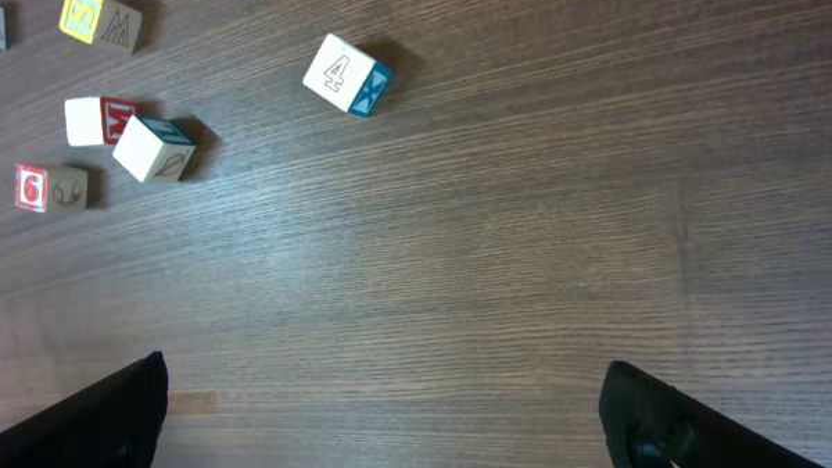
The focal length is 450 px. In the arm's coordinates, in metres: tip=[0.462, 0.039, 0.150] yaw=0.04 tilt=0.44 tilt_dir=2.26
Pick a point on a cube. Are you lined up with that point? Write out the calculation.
Cube: pixel (50, 185)
Spot straight below the gripper: (465, 257)
Gap right in the image ≈ -0.274 m
Gap up in the image ≈ 0.037 m
Image right, in the arm's axes = (cos(yaw), sin(yaw)) = (cos(0.04), sin(0.04)) = (0.999, 0.040)
Image up, in the arm's axes = (-sin(yaw), cos(yaw)) = (-0.040, 0.999)
Move = gap right × image right + gap up × image up = -0.274 × (0.999, 0.040) + 0.037 × (-0.040, 0.999) = (-0.275, 0.026) m
Goal = tip + move = (0.462, 0.039) + (-0.275, 0.026) = (0.187, 0.065) m
Distance to move = √((-0.275)² + 0.026²) = 0.276 m
Lined up (within 0.02 m)? 0.276 ≥ 0.02, so no
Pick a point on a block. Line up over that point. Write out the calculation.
Block: pixel (347, 77)
Spot straight below the gripper: (465, 257)
Gap right in the image ≈ -0.057 m
Gap up in the image ≈ 0.094 m
Image right, in the arm's axes = (cos(yaw), sin(yaw)) = (cos(0.04), sin(0.04)) = (0.999, 0.040)
Image up, in the arm's axes = (-sin(yaw), cos(yaw)) = (-0.040, 0.999)
Move = gap right × image right + gap up × image up = -0.057 × (0.999, 0.040) + 0.094 × (-0.040, 0.999) = (-0.061, 0.092) m
Goal = tip + move = (0.462, 0.039) + (-0.061, 0.092) = (0.401, 0.131) m
Distance to move = √((-0.061)² + 0.092²) = 0.110 m
Lined up before moving (within 0.02 m)? 0.110 ≥ 0.02, so no
